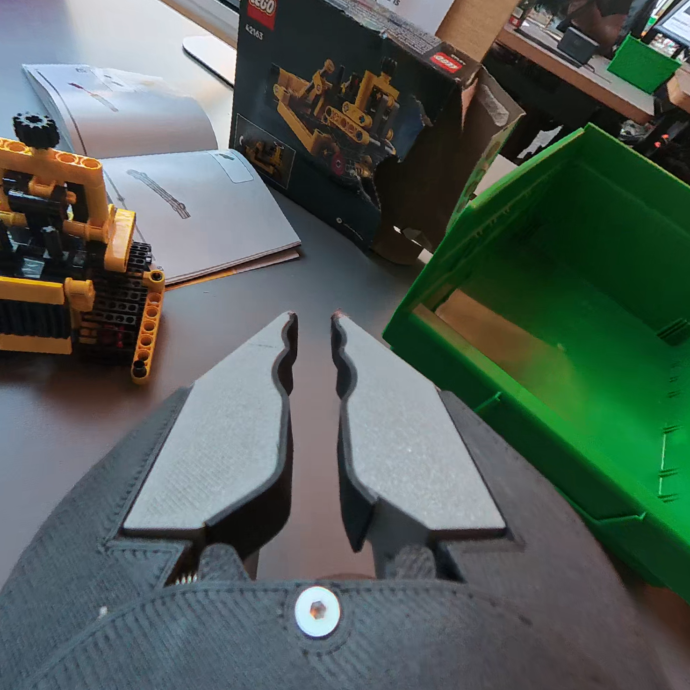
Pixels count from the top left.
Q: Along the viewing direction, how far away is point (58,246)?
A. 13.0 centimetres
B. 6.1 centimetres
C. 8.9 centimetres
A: A. 13.0 centimetres
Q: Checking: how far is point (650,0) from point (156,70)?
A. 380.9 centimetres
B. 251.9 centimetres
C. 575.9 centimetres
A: B. 251.9 centimetres
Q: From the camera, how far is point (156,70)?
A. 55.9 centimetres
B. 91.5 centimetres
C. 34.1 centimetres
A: C. 34.1 centimetres
